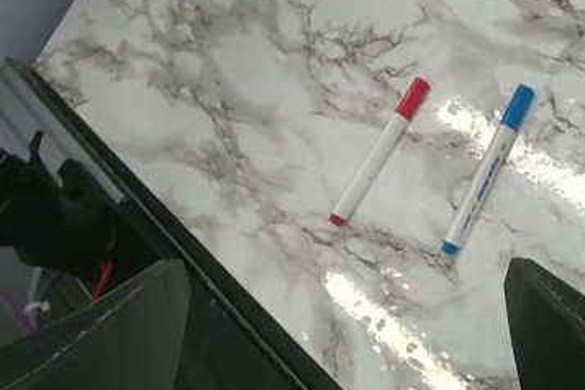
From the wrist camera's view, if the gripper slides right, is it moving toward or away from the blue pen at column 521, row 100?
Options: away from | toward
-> toward
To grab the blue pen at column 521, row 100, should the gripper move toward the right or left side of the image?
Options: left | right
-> right
